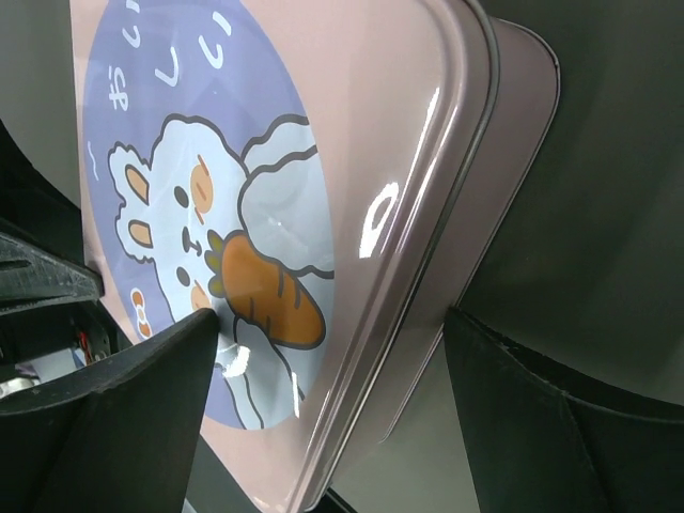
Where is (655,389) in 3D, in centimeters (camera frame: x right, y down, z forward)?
(8.6, 3.6, 11.4)

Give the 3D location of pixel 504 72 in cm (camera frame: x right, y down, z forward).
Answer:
(3.1, -3.6, 8.0)

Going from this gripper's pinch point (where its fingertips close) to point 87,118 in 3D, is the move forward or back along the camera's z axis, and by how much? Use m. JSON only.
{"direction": "forward", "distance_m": 0.033}

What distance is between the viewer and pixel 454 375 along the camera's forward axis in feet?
0.46

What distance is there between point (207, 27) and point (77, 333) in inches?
17.19

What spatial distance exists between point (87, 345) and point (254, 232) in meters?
0.43

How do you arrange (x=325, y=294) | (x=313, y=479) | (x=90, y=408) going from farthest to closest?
1. (x=313, y=479)
2. (x=325, y=294)
3. (x=90, y=408)

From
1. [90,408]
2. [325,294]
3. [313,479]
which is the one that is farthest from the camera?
[313,479]

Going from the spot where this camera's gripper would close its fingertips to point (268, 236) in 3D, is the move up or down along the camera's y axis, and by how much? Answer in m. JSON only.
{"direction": "up", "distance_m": 0.026}

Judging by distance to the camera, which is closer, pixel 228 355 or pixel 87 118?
pixel 228 355

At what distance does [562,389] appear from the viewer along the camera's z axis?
0.264 feet

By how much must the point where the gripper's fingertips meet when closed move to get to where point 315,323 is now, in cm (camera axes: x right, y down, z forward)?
(-0.3, -0.4, -4.1)

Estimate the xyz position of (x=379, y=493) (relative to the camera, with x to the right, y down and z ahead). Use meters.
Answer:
(0.019, 0.114, 0.204)

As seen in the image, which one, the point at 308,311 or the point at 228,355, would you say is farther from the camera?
the point at 228,355

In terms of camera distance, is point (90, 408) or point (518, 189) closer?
point (90, 408)

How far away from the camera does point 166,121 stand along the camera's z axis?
13.7cm

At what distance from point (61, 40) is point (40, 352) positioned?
0.954 feet

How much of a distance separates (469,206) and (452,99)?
0.03 meters

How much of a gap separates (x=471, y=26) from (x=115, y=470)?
104 mm

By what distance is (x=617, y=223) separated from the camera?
111mm

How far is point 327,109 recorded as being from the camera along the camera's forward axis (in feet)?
0.29

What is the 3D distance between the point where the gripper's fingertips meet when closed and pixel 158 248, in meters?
0.07

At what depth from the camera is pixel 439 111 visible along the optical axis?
0.07 metres

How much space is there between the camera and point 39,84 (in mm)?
395

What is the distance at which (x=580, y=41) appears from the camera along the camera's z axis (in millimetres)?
108

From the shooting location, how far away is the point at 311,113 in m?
0.09
